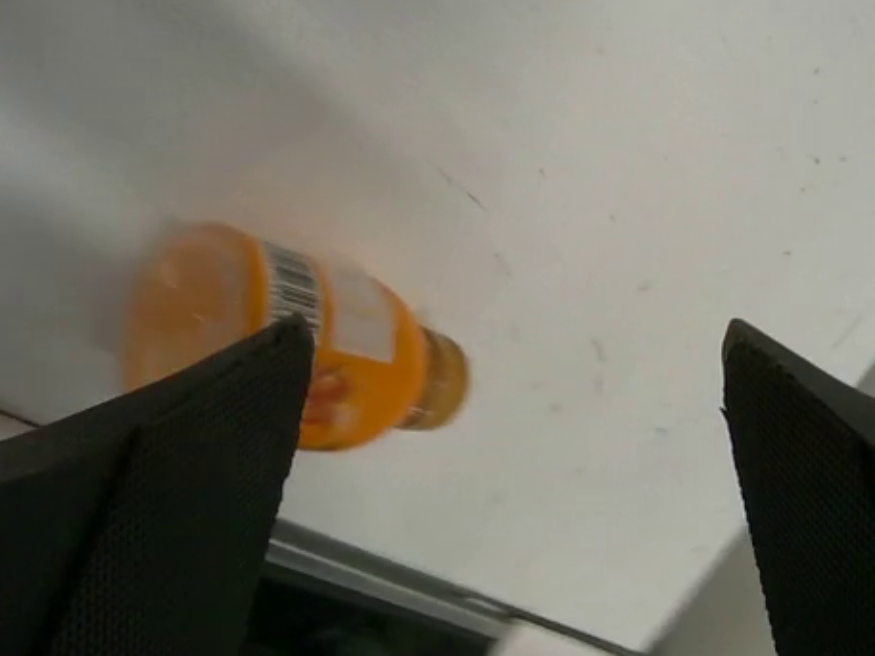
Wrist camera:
Relative to the end effector, the short orange bottle falls on the left.
Projected onto the approach axis, the distance from the fingertips to the short orange bottle comes to 0.054 meters.
